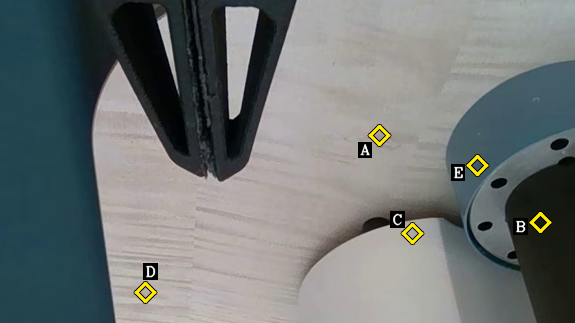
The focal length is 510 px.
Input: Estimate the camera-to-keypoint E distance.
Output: 27.3 centimeters.
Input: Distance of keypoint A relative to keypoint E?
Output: 5.9 centimeters.
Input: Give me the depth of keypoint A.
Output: 30.9 centimeters.
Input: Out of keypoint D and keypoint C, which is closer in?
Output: Keypoint C.
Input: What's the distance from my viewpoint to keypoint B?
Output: 24.6 centimeters.
